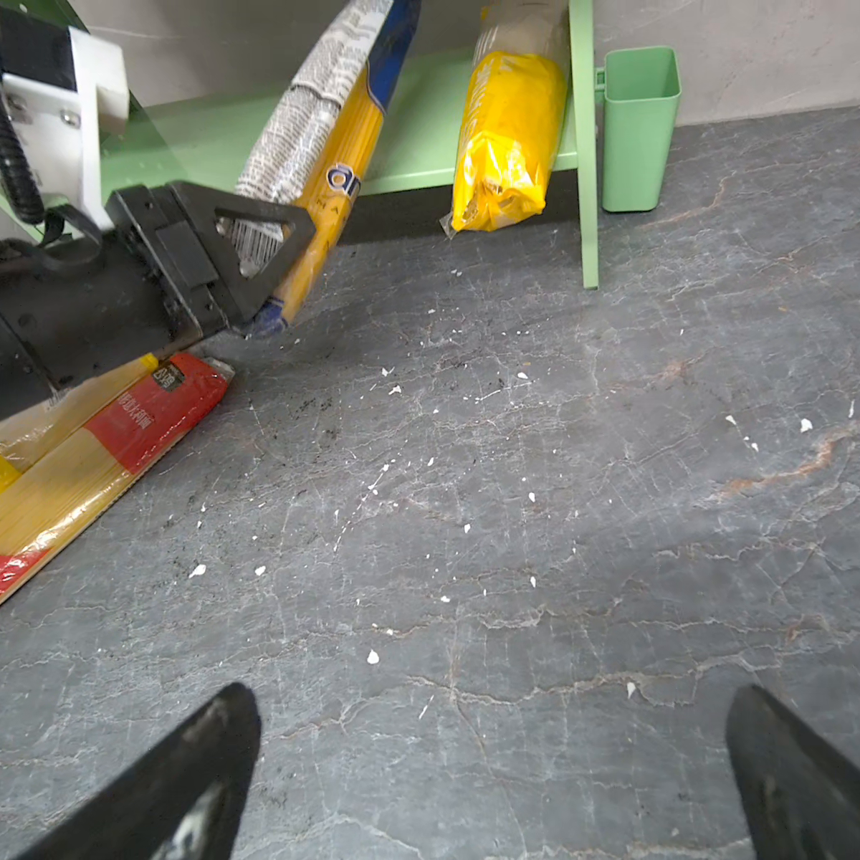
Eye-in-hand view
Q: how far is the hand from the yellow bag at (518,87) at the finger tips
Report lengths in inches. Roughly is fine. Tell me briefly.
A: Close to 14 in.
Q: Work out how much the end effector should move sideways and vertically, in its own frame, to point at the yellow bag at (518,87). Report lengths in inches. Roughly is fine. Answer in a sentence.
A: The gripper should go 1 in right and 5 in up.
